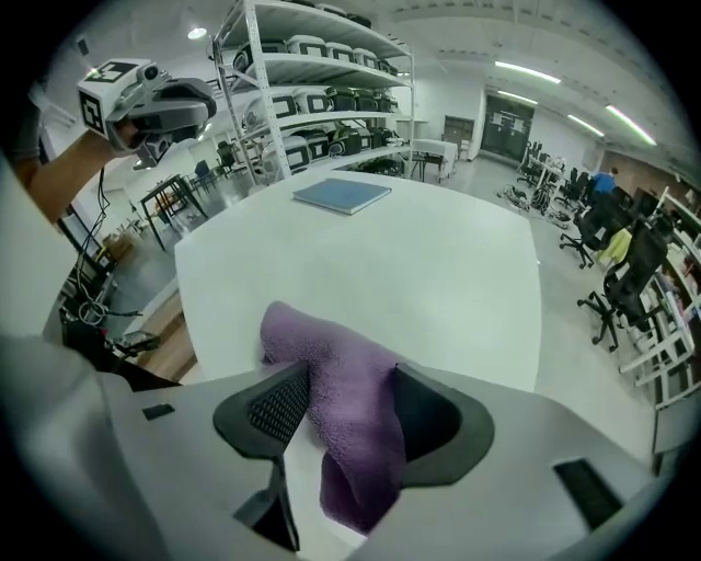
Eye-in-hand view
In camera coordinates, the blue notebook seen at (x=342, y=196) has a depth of 35 cm.
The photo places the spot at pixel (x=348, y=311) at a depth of 18 cm.
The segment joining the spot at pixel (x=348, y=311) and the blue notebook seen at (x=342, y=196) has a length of 29 cm.
